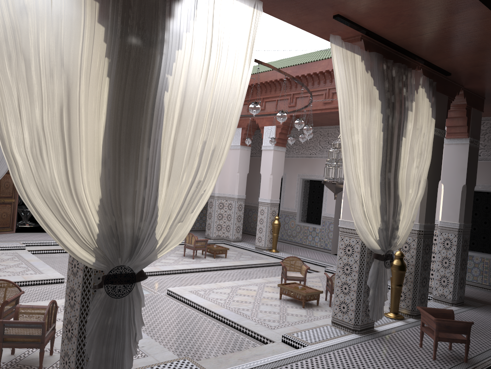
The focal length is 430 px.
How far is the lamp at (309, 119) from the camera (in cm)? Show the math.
Edges: (309, 104), (308, 137)
Real size ≈ 28.2 cm
Size in pixels = √((309 - 308)² + (137 - 104)²) = 33 px
Distance from the camera = focal length · real size / size in pixels = 430 · 28.2 / 33 = 367.5 cm
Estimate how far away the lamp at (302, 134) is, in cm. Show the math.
Edges: (303, 109), (303, 143)
Real size ≈ 33.0 cm
Size in pixels = 143 - 109 = 34 px
Distance from the camera = focal length · real size / size in pixels = 430 · 33.0 / 34 = 417.4 cm
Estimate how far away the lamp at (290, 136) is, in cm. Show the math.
Edges: (292, 115), (292, 144)
Real size ≈ 31.7 cm
Size in pixels = 144 - 115 = 29 px
Distance from the camera = focal length · real size / size in pixels = 430 · 31.7 / 29 = 470.0 cm
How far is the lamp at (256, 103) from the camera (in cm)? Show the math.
Edges: (258, 63), (256, 114)
Real size ≈ 33.8 cm
Size in pixels = √((258 - 256)² + (114 - 63)²) = 51 px
Distance from the camera = focal length · real size / size in pixels = 430 · 33.8 / 51 = 285.0 cm
